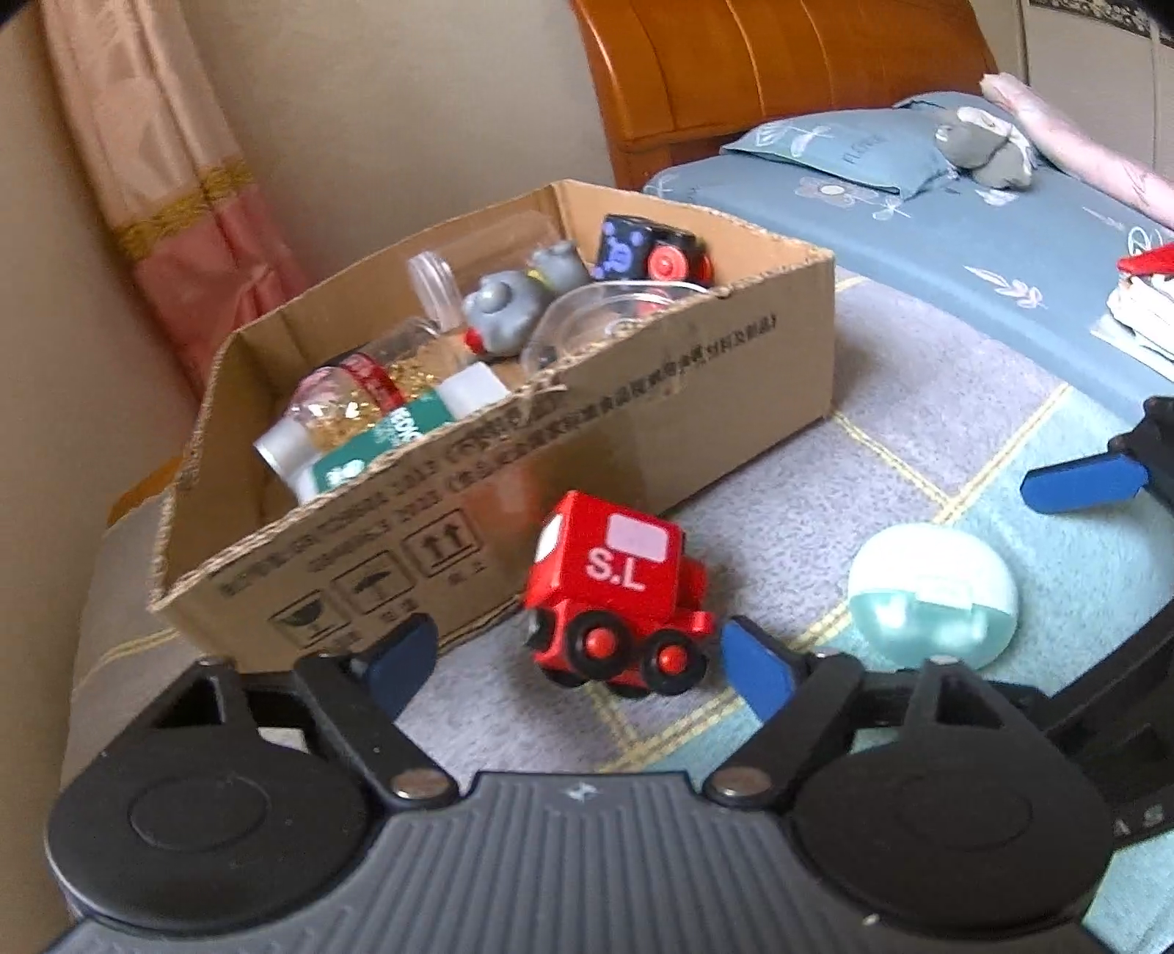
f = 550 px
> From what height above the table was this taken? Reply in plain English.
The camera is 158 mm above the table.
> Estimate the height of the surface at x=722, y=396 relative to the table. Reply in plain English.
The surface at x=722, y=396 is 44 mm above the table.
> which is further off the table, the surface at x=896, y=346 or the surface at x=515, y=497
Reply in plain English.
Of the surface at x=896, y=346 and the surface at x=515, y=497, the surface at x=515, y=497 is higher.
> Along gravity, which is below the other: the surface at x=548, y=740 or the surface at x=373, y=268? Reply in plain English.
The one that's lower is the surface at x=548, y=740.
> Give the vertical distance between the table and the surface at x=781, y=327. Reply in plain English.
Measured up from the table, the surface at x=781, y=327 is at 60 mm.
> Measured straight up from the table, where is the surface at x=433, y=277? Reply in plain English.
Relative to the table, the height of the surface at x=433, y=277 is 51 mm.
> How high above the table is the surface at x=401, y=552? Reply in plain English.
Measured up from the table, the surface at x=401, y=552 is at 50 mm.
